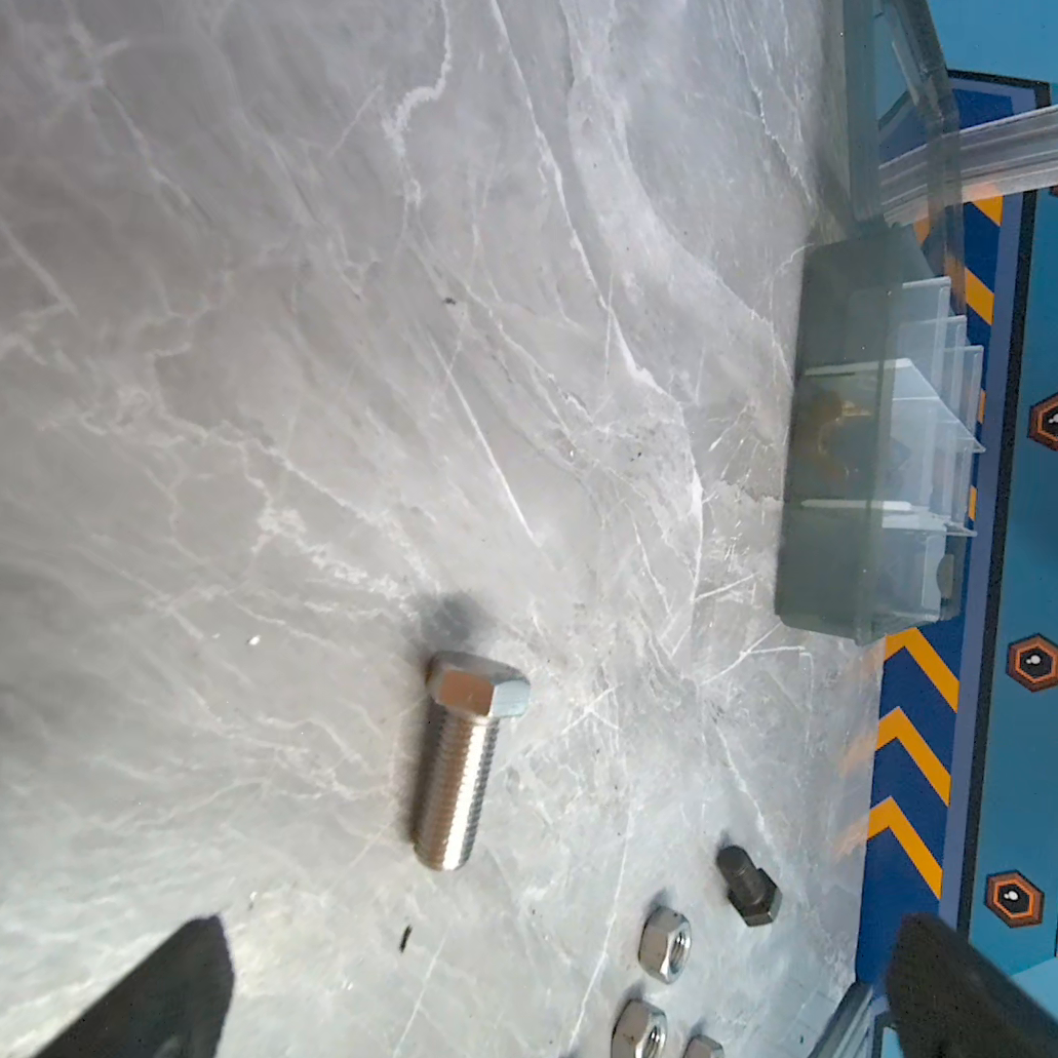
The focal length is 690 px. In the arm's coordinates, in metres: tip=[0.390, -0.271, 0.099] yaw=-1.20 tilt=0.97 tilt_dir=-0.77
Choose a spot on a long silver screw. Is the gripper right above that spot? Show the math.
Long silver screw: at (466, 771)
Where the gripper would land: (235, 795)
Gap right in the image ≈ 0.052 m
Gap up in the image ≈ -0.007 m (measured parallel to the ground, though from here the point appears above the landing spot)
Image right, in the arm's axes = (cos(yaw), sin(yaw)) = (cos(-1.20), sin(-1.20)) = (0.362, -0.932)
Image up, in the arm's axes = (-sin(yaw), cos(yaw)) = (0.932, 0.362)
Move = gap right × image right + gap up × image up = 0.052 × (0.362, -0.932) + (-0.007) × (0.932, 0.362) = (0.012, -0.051) m
Goal = tip + move = (0.390, -0.271) + (0.012, -0.051) = (0.402, -0.322) m
Distance to move = √(0.012² + (-0.051)²) = 0.052 m
Lined up (within 0.02 m)? 0.052 ≥ 0.02, so no
